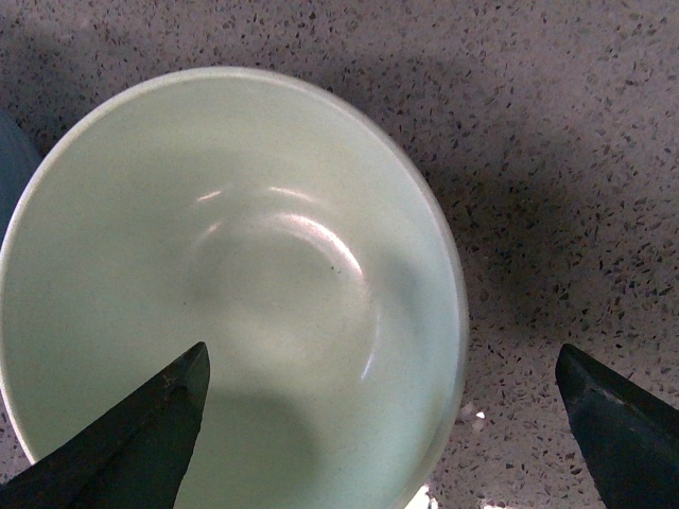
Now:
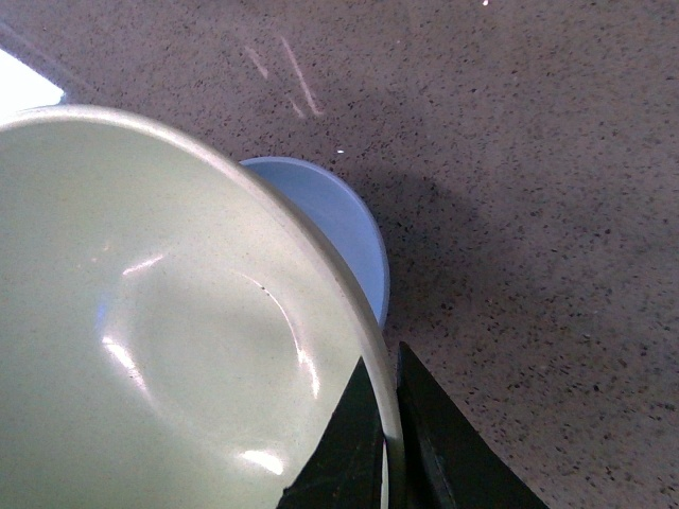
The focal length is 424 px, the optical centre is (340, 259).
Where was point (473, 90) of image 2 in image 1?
out of view
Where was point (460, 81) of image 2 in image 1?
out of view
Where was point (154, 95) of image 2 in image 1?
out of view
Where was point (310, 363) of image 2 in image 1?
moved
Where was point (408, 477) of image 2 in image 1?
on the gripper
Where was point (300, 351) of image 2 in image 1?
moved
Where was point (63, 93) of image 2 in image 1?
out of view
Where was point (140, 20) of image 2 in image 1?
out of view
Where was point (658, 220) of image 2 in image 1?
out of view
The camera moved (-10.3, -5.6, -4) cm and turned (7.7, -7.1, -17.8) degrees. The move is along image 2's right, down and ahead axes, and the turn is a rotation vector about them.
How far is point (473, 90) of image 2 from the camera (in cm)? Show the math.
Same point in image 1: out of view, so can't triangulate
Depth by eye ≈ 25.4 cm
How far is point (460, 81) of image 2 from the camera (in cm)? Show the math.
Same point in image 1: out of view, so can't triangulate
Depth by eye ≈ 25.7 cm
